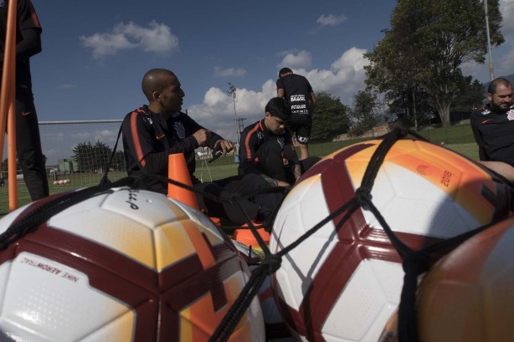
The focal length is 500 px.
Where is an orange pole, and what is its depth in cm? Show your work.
Location: (11, 154)
Opposite edges: (11, 211), (12, 75)
Size in pixels = sqrt((12 - 11)**2 + (211 - 75)**2) = 136 px
True size ~ 91.7 cm
Depth = focal length * true size / size in pixels = 500 * 91.7 / 136 = 337.1 cm
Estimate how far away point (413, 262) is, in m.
2.010
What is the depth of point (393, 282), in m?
2.075
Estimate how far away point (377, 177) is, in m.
2.212
